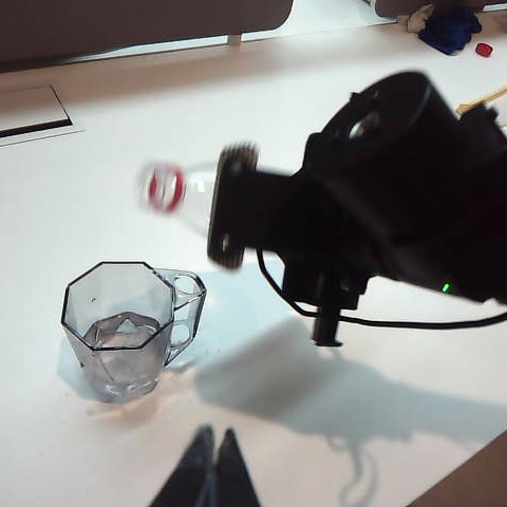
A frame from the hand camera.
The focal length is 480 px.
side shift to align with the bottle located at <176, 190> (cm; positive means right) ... -4.9
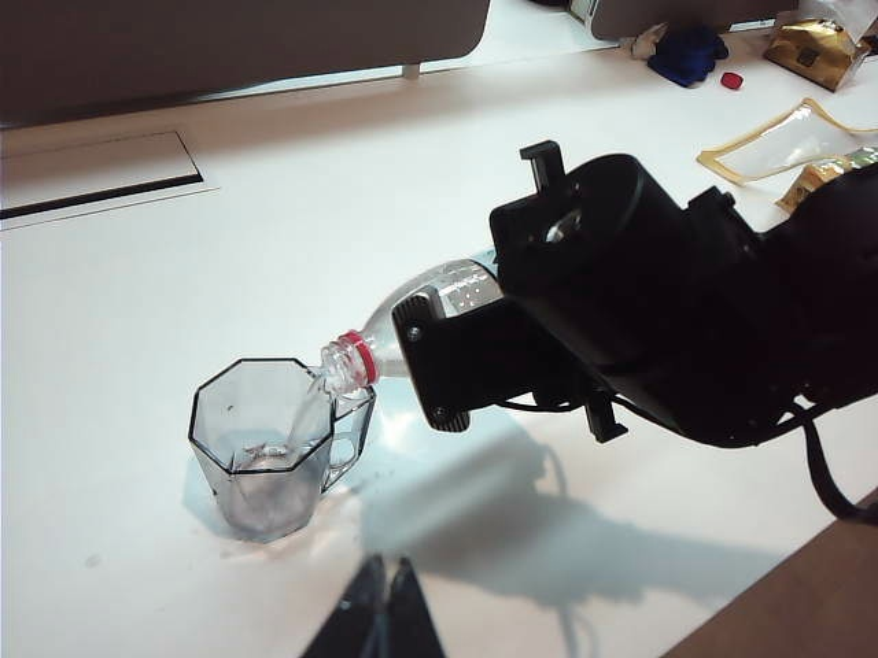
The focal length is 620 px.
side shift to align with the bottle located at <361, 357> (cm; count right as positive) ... -4.2
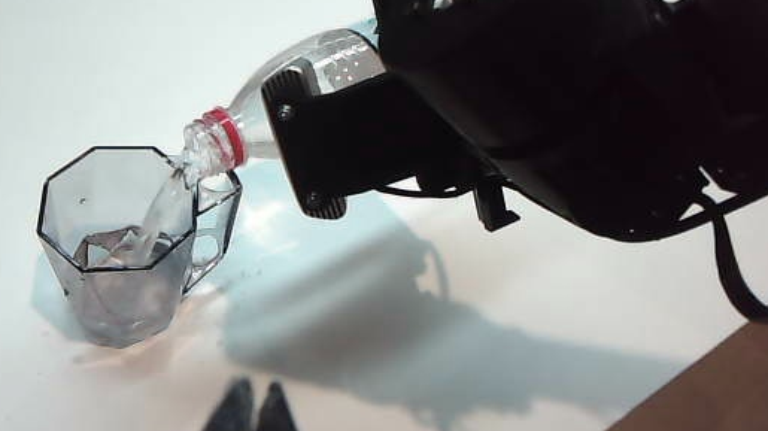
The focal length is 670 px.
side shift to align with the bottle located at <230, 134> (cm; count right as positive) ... -4.1
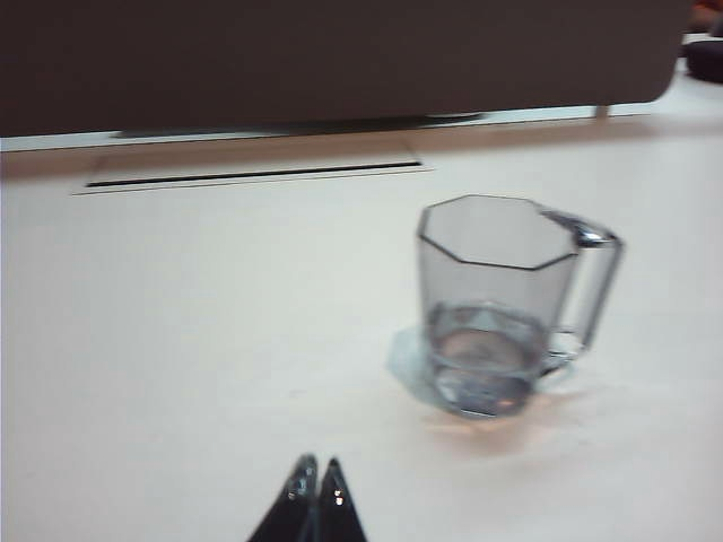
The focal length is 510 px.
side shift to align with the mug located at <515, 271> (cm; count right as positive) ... 7.2
